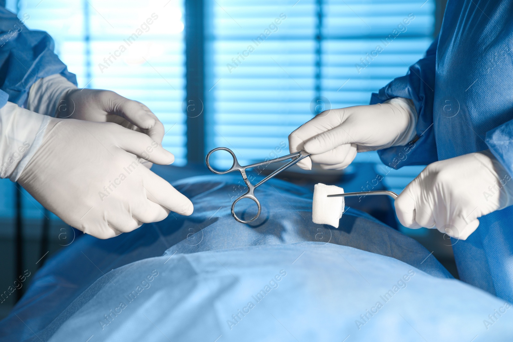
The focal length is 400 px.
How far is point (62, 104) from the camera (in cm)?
56.0
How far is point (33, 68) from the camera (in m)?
0.531
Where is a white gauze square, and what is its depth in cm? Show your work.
Pixel: (327, 205)
Opposite edges: (325, 184), (328, 224)
Size in the image = √((328 - 325)² + (224 - 184)²) = 40 px
Real size ≈ 4.4 cm
Distance from the camera = focal length · real size / size in the image = 400 · 4.4 / 40 = 44.0 cm
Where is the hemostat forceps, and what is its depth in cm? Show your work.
Pixel: (243, 172)
Opposite edges: (212, 171), (309, 154)
Size in the image = √((309 - 212)² + (171 - 154)²) = 98 px
Real size ≈ 10.7 cm
Distance from the camera = focal length · real size / size in the image = 400 · 10.7 / 98 = 43.7 cm
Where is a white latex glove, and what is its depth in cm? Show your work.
Pixel: (100, 177)
Opposite edges: (22, 160), (191, 206)
Size in the image = √((191 - 22)² + (206 - 160)²) = 175 px
Real size ≈ 18.0 cm
Distance from the camera = focal length · real size / size in the image = 400 · 18.0 / 175 = 41.1 cm
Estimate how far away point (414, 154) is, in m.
0.543
